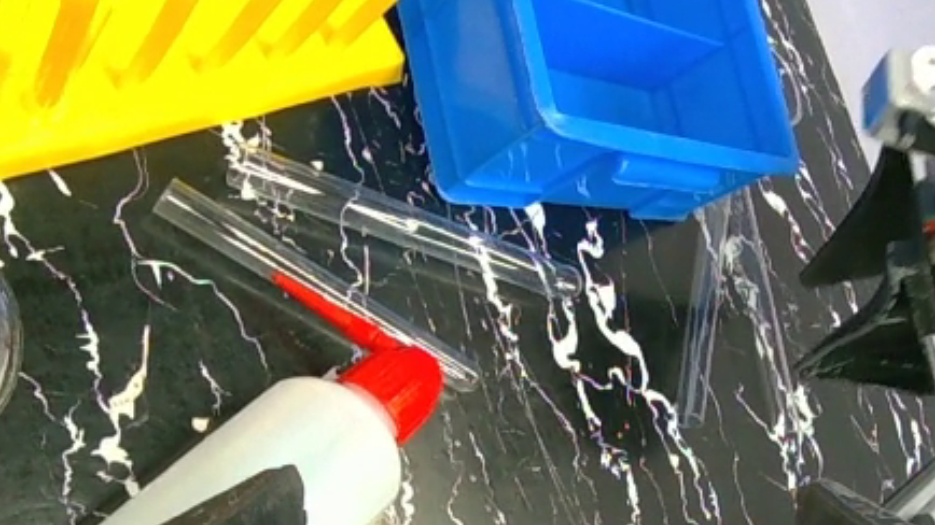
Question: If the gripper were moved 26 centimetres forward, would its fingertips pass beyond the test tube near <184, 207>? Answer yes or no.
Answer: Yes

Question: Looking at this image, which object is closer to the gripper's fingertips: the blue bin near <587, 33> or the yellow holed tube rack near <242, 18>?
Answer: yellow holed tube rack

Question: The blue bin near <587, 33> is where the test tube has to end up. Which way does it move, left or right?
Answer: right

